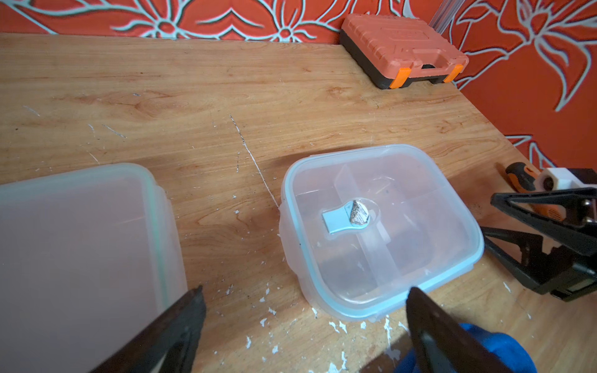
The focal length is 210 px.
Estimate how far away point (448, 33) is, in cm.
59.4
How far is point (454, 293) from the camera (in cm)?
24.9
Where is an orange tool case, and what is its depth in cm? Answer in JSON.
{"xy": [399, 49], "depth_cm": 43.0}
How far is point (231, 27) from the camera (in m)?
0.421
